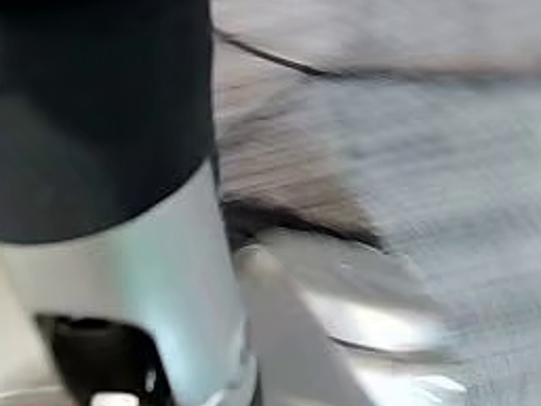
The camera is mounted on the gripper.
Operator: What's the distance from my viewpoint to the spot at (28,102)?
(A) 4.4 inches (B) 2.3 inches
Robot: (B)
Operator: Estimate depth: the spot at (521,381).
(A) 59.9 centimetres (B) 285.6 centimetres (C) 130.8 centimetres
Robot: (A)
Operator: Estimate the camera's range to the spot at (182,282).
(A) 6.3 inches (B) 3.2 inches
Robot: (B)
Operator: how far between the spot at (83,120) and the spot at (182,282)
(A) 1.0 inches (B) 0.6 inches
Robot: (A)
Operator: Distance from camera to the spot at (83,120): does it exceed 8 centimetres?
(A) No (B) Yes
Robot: (A)
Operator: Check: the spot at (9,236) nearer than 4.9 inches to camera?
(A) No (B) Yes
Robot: (B)
